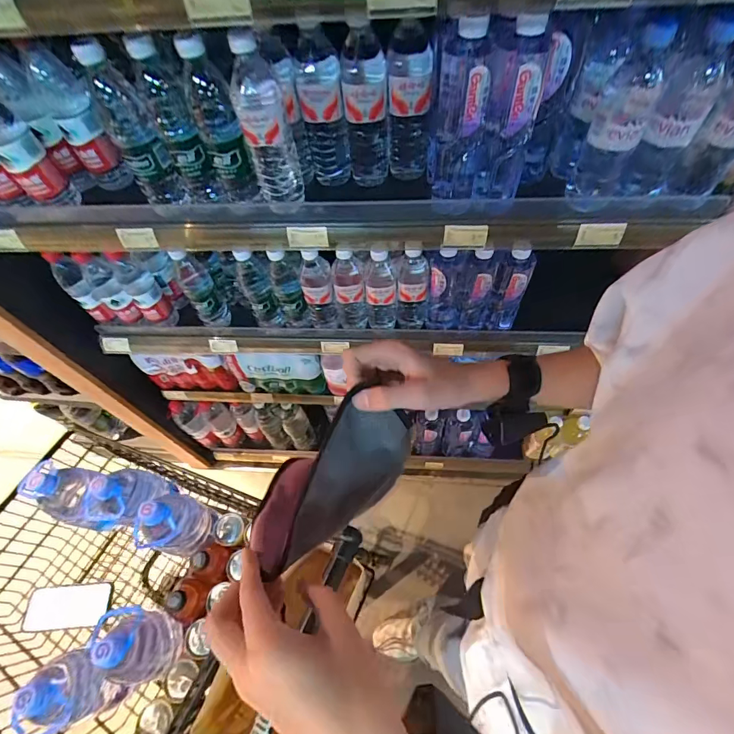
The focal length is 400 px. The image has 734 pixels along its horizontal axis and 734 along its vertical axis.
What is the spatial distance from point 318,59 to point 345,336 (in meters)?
0.49

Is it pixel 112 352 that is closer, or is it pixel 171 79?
pixel 171 79

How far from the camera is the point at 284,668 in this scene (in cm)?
22.8

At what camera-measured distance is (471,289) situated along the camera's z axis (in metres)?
0.77

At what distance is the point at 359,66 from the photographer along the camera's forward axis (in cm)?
55.7

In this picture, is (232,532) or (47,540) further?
(47,540)

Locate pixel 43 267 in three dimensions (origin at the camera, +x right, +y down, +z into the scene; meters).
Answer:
(-0.652, -0.201, 0.800)

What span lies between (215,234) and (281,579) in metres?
0.55

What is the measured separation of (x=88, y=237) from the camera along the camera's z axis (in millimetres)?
696

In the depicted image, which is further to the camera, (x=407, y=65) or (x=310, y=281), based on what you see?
(x=310, y=281)

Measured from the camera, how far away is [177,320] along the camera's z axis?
36.55 inches

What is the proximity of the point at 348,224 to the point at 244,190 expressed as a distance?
16.8cm

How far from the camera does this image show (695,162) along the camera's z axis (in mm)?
516

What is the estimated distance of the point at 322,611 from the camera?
0.27 metres

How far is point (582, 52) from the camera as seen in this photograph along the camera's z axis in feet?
1.61

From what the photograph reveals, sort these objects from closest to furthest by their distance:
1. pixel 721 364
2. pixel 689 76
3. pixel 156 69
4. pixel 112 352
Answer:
pixel 721 364
pixel 689 76
pixel 156 69
pixel 112 352

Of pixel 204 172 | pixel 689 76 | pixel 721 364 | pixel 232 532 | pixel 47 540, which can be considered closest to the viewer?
pixel 721 364

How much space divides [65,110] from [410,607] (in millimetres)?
1525

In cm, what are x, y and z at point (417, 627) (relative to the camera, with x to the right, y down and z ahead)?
(15.0, 77.8, 118.7)

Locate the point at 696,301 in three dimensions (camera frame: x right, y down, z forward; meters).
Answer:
(0.237, -0.047, 0.285)

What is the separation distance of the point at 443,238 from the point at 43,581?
1.03 metres

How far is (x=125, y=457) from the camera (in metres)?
0.90

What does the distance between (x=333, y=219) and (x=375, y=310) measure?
0.25m
